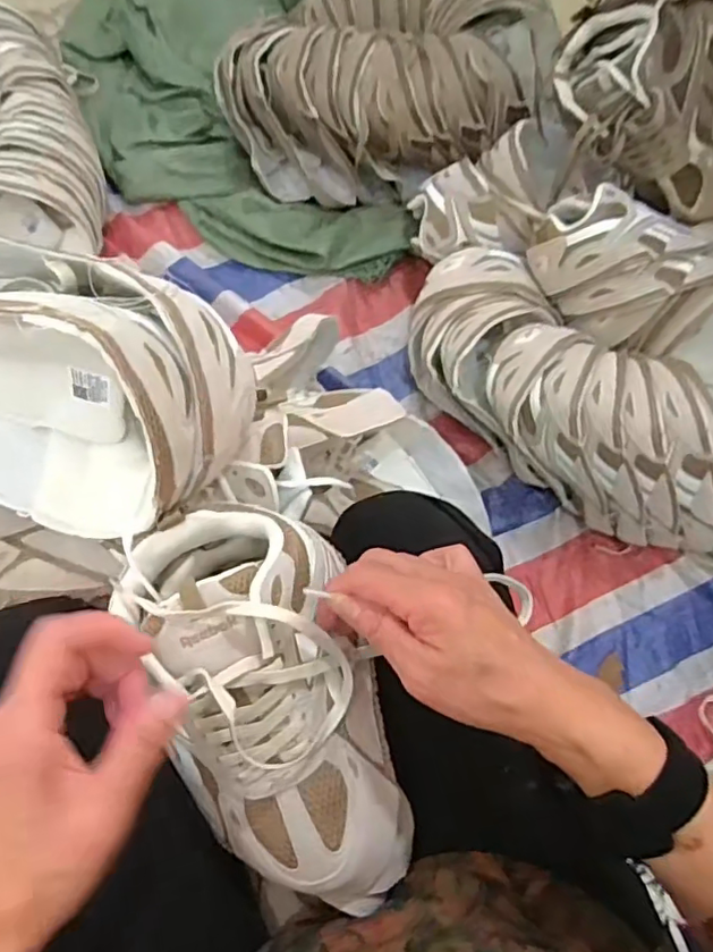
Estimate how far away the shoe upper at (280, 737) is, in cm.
39.0
